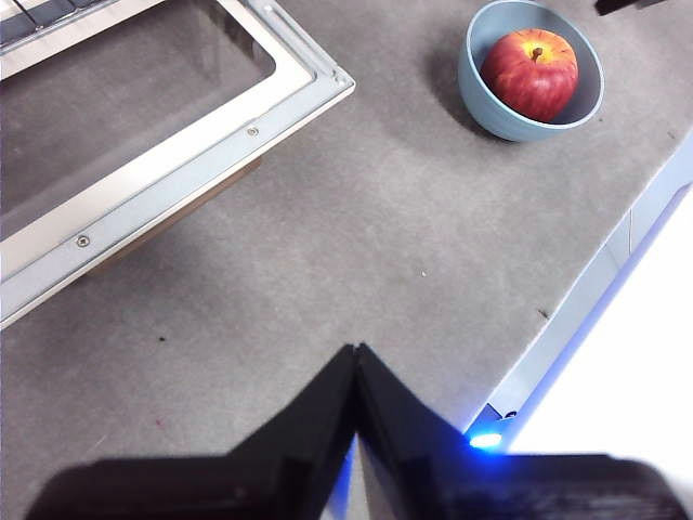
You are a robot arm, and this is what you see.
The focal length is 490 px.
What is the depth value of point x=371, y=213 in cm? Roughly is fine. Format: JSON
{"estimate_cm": 37}
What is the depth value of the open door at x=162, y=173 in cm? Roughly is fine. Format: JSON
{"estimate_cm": 30}
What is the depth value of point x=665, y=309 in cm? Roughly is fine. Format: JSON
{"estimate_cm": 41}
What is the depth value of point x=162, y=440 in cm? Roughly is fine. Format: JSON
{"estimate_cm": 29}
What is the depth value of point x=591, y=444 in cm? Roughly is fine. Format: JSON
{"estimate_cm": 36}
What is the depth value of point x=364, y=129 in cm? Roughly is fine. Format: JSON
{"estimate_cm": 40}
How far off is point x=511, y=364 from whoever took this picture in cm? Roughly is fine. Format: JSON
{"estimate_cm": 36}
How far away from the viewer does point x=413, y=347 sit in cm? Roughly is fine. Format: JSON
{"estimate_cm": 35}
